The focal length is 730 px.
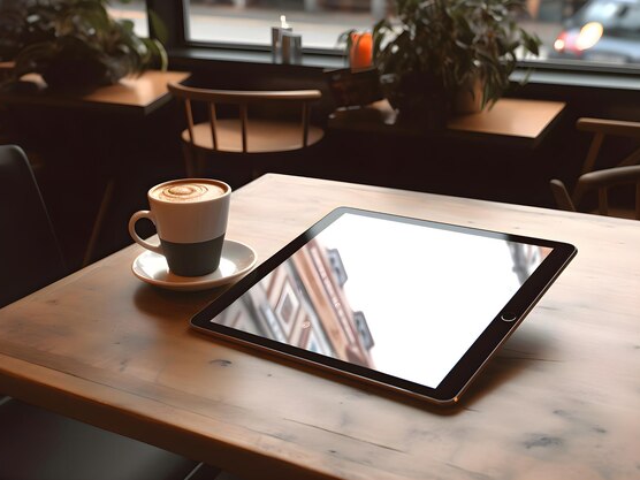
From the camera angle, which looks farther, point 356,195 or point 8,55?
point 8,55

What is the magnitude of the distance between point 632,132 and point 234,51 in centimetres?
196

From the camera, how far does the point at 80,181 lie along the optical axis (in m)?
3.32

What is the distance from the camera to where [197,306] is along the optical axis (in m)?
0.94

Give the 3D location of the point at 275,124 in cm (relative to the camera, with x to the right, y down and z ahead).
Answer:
(-18, -47, 297)

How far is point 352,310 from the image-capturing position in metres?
0.88

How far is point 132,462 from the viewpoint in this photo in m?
1.13

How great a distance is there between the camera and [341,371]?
78 cm

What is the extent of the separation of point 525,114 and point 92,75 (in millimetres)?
1620

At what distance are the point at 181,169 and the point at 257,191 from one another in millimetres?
2045

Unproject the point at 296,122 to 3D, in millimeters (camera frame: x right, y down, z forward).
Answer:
(-98, -488, 3035)

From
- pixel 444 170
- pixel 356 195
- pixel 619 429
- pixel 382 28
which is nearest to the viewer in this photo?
pixel 619 429

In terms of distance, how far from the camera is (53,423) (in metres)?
1.23

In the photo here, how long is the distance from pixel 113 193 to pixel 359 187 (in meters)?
2.15

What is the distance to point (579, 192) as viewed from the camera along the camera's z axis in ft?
5.25

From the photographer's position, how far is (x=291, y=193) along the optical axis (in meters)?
1.36

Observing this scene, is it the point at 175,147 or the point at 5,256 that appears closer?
the point at 5,256

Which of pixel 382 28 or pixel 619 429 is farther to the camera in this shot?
pixel 382 28

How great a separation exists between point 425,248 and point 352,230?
0.39 feet

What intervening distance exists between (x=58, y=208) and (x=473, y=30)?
80.9 inches

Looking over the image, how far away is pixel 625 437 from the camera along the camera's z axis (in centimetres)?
69

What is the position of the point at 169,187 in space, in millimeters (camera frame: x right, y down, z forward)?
(-209, -74, 1020)

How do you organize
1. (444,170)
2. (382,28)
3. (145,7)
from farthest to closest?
1. (145,7)
2. (444,170)
3. (382,28)
